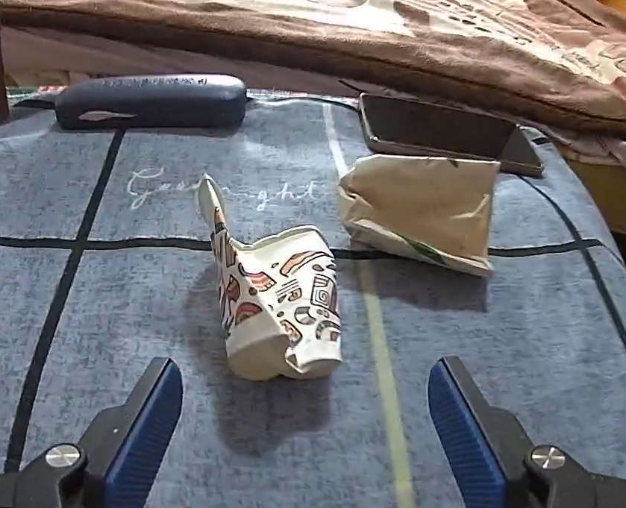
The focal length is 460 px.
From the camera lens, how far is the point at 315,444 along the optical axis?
17.1 centimetres

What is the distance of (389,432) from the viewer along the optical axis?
0.585ft

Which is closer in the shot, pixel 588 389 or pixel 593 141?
pixel 588 389

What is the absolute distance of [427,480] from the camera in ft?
0.537

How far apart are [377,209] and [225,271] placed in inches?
3.89

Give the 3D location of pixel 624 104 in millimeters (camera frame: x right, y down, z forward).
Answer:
(627, -297, 732)

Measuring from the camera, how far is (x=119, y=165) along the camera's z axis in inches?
10.79

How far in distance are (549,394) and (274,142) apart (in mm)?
237

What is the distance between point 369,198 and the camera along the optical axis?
23.9cm

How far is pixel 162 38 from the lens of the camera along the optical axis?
56.5 cm

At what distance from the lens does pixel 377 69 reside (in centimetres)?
63.0

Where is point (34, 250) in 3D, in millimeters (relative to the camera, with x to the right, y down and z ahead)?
(-150, -1, 216)

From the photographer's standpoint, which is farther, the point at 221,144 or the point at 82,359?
the point at 221,144

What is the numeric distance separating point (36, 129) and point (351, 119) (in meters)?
0.245

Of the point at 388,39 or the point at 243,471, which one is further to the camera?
the point at 388,39

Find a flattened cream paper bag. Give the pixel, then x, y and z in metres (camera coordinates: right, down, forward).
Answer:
(421, 208), at (0.058, -0.024, 0.241)

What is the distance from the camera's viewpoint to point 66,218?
23.5 centimetres

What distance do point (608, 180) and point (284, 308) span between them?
805 millimetres
